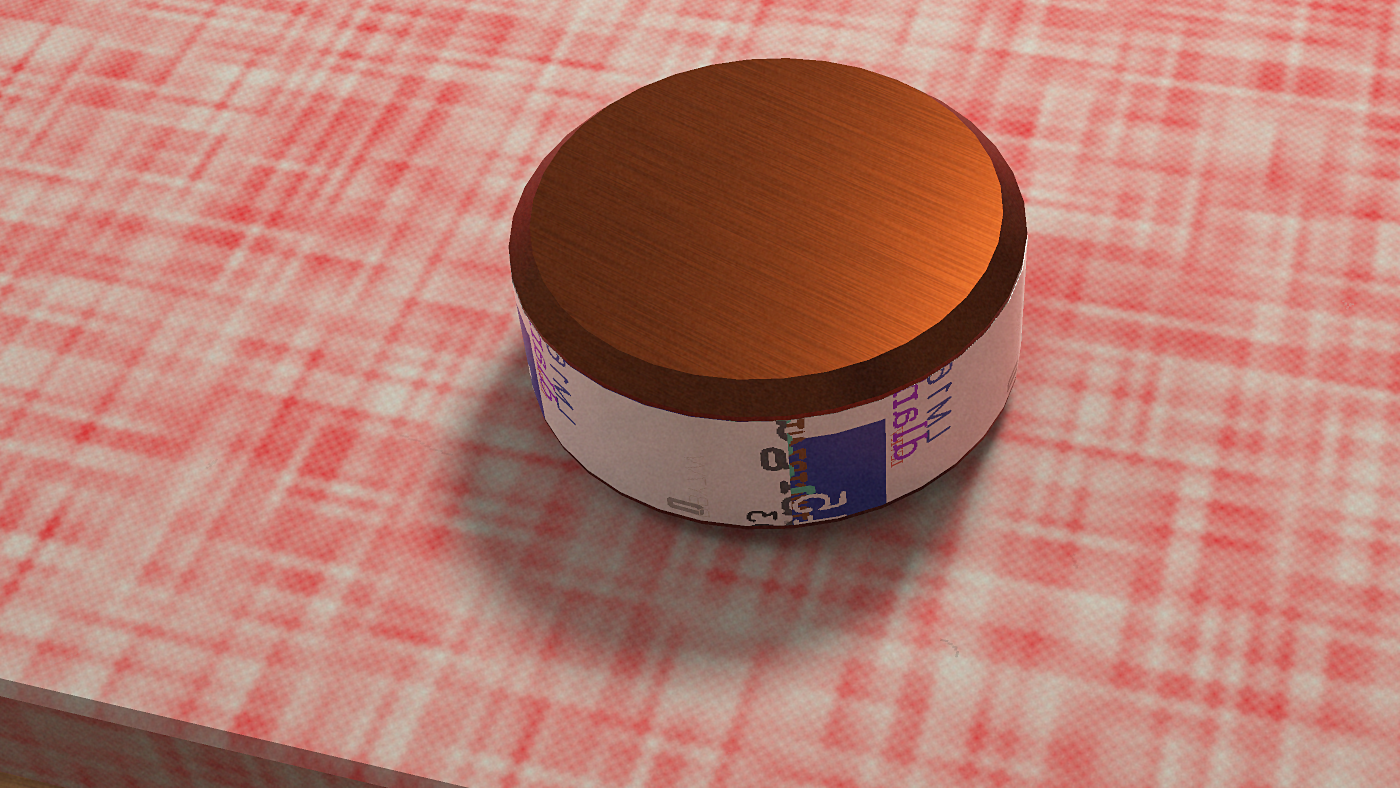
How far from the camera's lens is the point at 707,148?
34.4 cm

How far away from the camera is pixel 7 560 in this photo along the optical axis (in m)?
0.34

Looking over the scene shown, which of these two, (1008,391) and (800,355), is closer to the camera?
(800,355)

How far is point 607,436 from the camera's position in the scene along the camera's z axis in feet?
1.07

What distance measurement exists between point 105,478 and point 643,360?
103 millimetres

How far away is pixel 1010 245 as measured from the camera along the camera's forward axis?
326mm

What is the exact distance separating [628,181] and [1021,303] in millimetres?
68

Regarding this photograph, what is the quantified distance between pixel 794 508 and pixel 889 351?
0.103 feet

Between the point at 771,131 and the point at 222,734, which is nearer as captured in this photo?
the point at 222,734

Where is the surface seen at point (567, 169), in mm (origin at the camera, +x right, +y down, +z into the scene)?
(-22, -38, 343)

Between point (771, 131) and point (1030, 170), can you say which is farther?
point (1030, 170)

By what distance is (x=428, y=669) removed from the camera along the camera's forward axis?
0.32m

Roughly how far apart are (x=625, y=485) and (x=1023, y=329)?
0.257 ft

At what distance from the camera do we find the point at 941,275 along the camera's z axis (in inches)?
12.59

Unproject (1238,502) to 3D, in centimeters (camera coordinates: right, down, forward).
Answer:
(8.7, 1.7, 33.0)

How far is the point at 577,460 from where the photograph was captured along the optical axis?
0.34m

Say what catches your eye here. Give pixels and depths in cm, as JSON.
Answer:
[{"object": "can", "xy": [771, 292], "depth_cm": 32.0}]

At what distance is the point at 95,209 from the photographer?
15.70 inches
